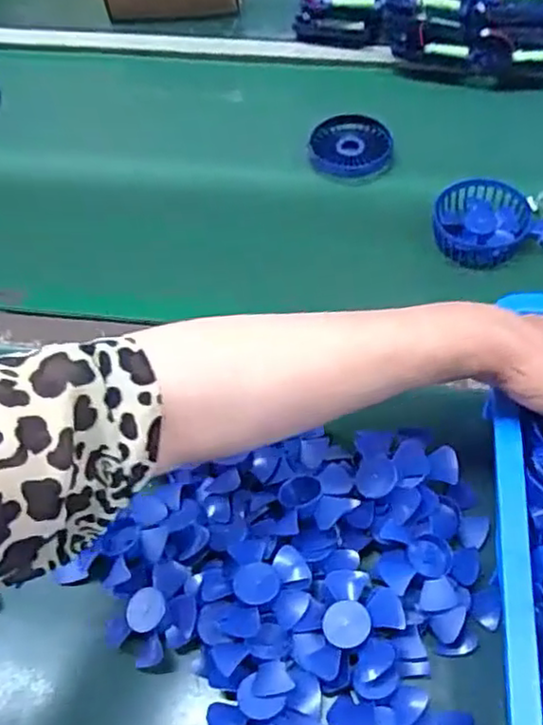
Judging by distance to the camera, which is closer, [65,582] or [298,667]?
[298,667]

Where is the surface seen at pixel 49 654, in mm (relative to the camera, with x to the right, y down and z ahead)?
(-158, 210, 443)

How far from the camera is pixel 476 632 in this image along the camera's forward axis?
40.7 centimetres

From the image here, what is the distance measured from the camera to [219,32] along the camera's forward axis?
34.64 inches

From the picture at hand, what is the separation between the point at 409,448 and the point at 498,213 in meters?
0.302

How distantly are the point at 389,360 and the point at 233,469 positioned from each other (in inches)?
6.41

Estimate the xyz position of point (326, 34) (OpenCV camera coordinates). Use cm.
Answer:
(7.1, -36.5, 84.8)

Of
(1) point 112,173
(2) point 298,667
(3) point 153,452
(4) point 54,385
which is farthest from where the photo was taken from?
(1) point 112,173

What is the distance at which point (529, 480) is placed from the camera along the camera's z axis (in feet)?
1.314

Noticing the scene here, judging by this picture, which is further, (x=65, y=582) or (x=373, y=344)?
(x=65, y=582)

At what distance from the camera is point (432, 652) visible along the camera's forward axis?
403mm

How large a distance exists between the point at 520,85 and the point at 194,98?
36.9 cm

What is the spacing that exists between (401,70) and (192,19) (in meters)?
0.258

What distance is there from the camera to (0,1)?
0.959m

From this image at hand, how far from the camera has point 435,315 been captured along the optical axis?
1.271 ft

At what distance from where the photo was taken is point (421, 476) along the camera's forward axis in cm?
44.3

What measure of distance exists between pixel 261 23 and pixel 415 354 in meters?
0.632

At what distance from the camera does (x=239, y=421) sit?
36.2 centimetres

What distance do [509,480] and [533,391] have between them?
61 mm

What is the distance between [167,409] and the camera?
1.118ft

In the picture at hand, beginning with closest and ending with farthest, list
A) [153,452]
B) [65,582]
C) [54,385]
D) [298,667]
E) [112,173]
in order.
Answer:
1. [54,385]
2. [153,452]
3. [298,667]
4. [65,582]
5. [112,173]

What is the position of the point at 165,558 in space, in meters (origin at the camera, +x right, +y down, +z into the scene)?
(-0.075, 0.142, 0.447)

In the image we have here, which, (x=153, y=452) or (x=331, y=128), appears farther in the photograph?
(x=331, y=128)
